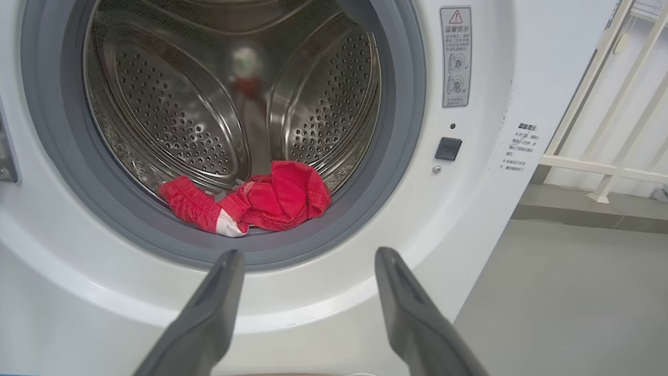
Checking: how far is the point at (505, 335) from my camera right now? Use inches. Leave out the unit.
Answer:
32
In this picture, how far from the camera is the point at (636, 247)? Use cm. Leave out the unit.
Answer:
136
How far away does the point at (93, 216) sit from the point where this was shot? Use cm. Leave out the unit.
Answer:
30
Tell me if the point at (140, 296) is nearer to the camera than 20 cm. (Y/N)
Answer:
N.
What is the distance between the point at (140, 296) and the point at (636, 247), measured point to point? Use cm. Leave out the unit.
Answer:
174
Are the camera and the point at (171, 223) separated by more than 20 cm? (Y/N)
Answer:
Y.
